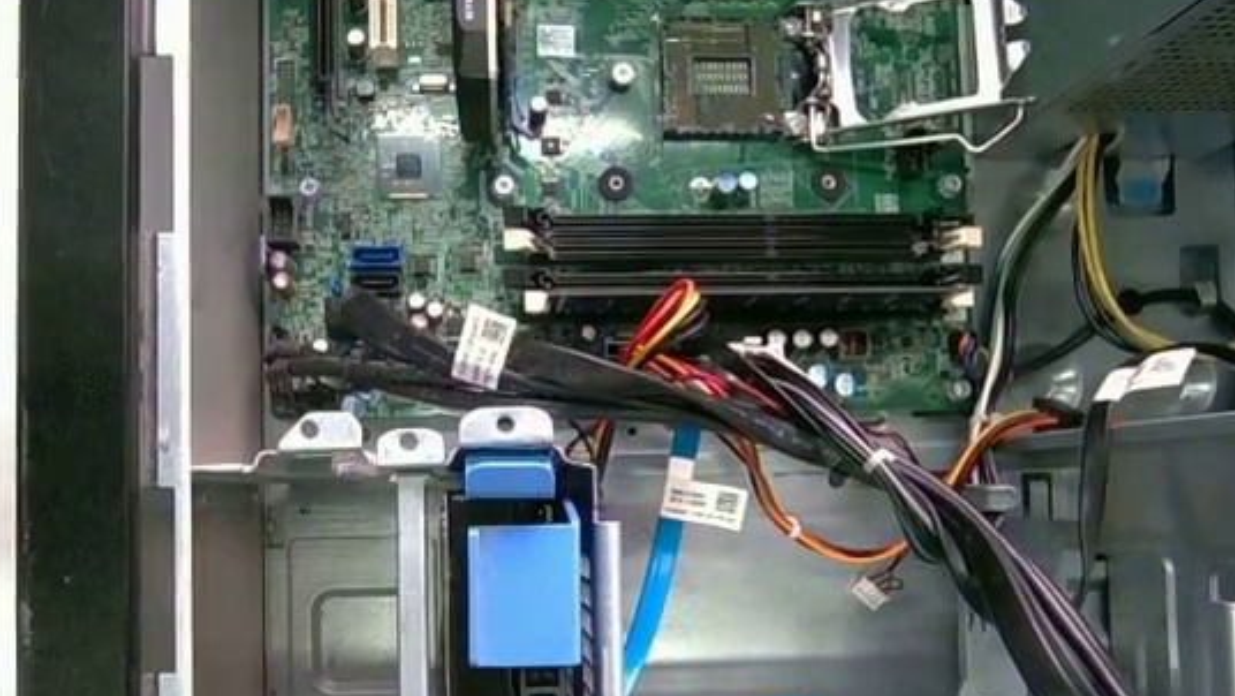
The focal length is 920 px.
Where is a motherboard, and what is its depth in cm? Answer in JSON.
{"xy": [540, 95], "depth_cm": 31.5}
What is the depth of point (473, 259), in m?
0.311
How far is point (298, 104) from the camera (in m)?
0.312
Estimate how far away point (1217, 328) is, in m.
0.326
